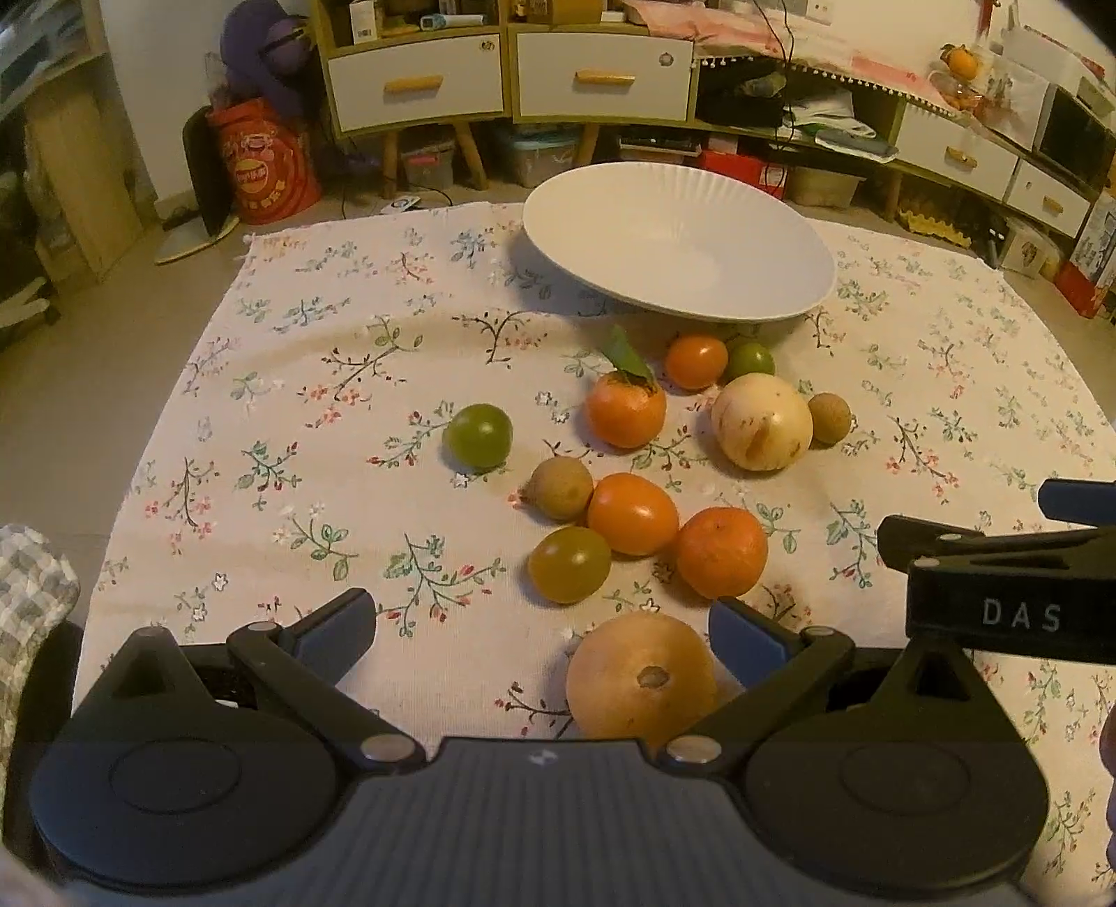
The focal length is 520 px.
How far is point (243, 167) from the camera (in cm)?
94.2
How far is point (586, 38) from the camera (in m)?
0.755
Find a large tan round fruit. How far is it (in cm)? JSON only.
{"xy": [641, 675], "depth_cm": 15.0}
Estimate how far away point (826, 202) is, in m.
1.065
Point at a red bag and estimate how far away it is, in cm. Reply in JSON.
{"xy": [265, 155], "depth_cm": 93.6}
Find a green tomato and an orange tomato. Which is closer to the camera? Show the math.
Green tomato: pixel (478, 436), depth: about 23.0 cm
Orange tomato: pixel (633, 511), depth: about 20.3 cm
Depths: 20.3 < 23.0
Answer: orange tomato
